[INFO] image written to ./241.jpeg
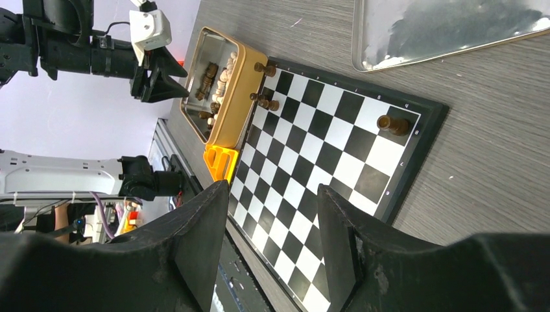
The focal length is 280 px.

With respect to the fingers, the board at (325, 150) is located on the right.
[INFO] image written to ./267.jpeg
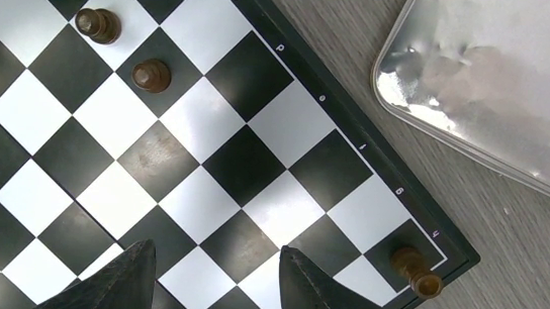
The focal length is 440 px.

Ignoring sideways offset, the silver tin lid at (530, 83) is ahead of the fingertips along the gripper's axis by 0.109 m.
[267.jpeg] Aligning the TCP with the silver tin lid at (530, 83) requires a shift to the right.
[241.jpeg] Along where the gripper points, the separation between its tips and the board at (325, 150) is 0.141 m.
